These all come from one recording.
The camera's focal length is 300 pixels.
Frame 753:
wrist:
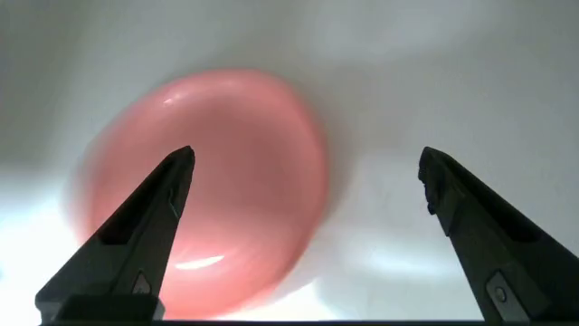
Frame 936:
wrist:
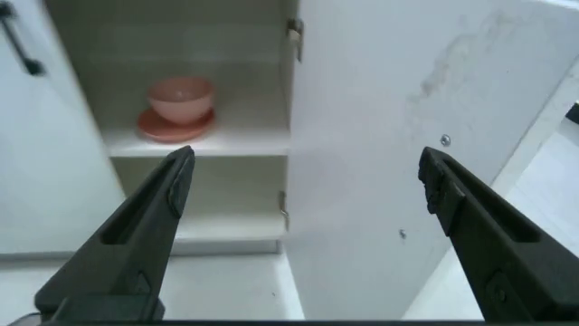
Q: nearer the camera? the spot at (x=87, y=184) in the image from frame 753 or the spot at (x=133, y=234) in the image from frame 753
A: spot at (x=133, y=234) in the image from frame 753
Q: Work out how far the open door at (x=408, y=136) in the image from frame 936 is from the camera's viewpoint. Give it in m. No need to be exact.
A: 0.24
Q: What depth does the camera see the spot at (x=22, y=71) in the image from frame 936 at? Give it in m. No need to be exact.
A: 0.44
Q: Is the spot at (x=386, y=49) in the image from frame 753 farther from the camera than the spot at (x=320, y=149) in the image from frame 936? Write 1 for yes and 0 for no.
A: 0
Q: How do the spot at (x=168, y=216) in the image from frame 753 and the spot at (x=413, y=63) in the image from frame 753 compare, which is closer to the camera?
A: spot at (x=168, y=216) in the image from frame 753
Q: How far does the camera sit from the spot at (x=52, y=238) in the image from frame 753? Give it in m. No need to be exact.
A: 0.20
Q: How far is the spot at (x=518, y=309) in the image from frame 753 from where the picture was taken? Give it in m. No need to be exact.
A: 0.07
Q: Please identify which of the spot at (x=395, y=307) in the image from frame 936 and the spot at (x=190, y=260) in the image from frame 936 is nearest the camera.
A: spot at (x=395, y=307) in the image from frame 936
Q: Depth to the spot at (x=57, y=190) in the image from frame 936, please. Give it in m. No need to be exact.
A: 0.60
